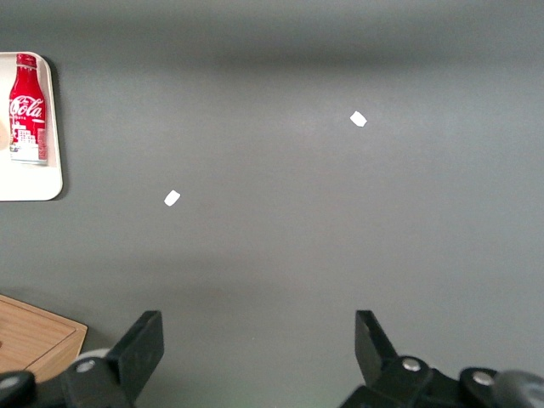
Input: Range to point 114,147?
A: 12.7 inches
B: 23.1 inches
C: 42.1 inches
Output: B
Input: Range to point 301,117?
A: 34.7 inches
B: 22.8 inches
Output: B
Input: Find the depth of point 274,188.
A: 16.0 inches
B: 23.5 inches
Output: B
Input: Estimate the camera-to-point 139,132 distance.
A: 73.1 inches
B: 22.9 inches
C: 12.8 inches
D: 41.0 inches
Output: B
